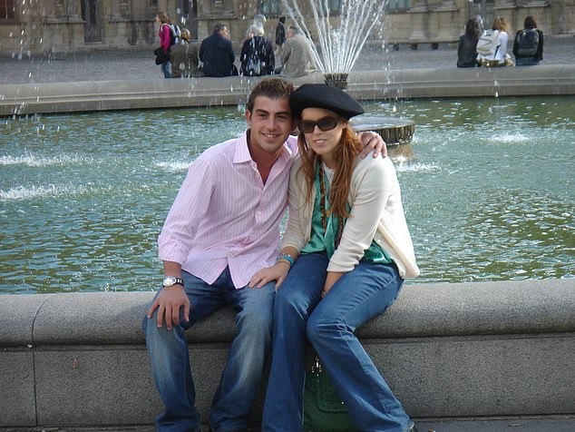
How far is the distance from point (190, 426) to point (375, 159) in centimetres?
124

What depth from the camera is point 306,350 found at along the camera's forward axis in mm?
4074

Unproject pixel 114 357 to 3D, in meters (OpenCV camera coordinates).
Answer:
(-0.69, 0.56, 4.16)

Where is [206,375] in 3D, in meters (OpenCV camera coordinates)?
(-0.33, 0.64, 4.22)

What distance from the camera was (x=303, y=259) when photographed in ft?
13.9

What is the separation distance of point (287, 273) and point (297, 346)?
1.25 feet

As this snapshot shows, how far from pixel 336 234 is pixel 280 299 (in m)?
0.44

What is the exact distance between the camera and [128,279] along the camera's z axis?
6.69 metres

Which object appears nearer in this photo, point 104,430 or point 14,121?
point 104,430

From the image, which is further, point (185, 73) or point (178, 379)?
point (185, 73)

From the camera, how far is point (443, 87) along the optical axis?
17.2m

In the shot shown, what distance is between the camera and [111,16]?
37.4 m

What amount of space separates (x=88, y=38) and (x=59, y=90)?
21386mm

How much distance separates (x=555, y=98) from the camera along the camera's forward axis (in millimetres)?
16656

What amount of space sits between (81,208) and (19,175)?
2240 mm

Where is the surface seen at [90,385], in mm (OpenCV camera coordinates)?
(-792, 679, 4211)

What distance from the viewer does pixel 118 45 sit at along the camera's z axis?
37.3m

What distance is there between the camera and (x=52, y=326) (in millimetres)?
4113

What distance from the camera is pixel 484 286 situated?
4262 millimetres

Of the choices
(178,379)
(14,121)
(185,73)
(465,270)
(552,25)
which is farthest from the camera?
(552,25)

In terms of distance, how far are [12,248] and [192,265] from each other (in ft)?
12.5

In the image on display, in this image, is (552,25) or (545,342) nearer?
(545,342)

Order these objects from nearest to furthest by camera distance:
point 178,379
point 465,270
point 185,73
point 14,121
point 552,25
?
point 178,379
point 465,270
point 14,121
point 185,73
point 552,25
